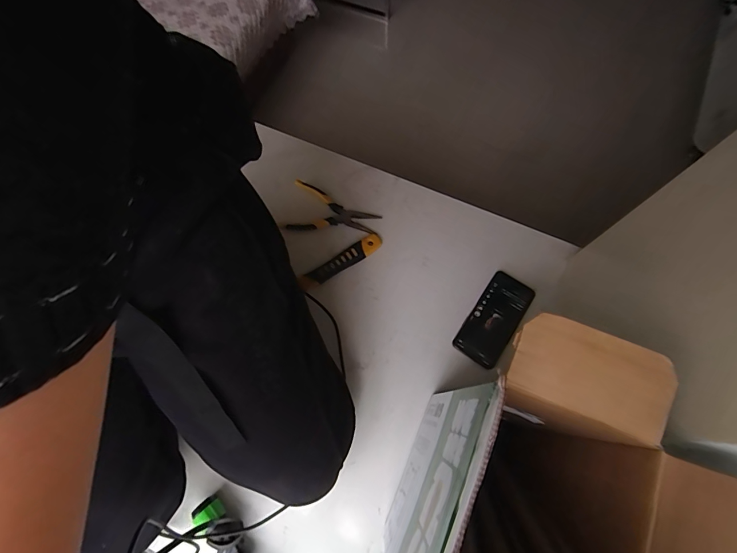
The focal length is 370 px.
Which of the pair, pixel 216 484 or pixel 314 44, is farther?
pixel 314 44

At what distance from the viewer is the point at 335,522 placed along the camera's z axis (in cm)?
54.6

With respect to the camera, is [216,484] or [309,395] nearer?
[309,395]

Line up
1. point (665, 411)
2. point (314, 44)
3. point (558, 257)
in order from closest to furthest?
point (665, 411)
point (558, 257)
point (314, 44)

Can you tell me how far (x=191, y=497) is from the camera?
0.546 metres

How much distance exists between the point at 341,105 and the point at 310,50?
32.9 cm

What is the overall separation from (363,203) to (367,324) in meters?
0.236

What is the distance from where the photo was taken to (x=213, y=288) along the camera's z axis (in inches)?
14.07

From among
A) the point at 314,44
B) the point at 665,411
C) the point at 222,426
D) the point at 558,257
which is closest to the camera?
the point at 665,411

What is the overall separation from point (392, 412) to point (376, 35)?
6.285 feet

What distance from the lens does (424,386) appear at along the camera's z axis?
0.598 meters

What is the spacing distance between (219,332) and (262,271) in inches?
2.97

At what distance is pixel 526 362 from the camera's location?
272 mm

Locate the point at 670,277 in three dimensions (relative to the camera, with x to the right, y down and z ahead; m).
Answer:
(0.476, 0.001, 0.577)

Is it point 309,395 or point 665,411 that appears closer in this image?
point 665,411

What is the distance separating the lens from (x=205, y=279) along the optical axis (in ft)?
1.145

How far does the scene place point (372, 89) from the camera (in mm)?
2016

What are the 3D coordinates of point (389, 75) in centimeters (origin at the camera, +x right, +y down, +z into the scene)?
(11.3, -108.9, 199.2)

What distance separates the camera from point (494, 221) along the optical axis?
700 millimetres

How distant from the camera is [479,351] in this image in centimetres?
61.1

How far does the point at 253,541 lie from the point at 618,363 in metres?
0.544

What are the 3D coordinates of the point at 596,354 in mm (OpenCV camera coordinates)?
(166, 57, 267)

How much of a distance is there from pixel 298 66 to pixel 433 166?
96.2 cm
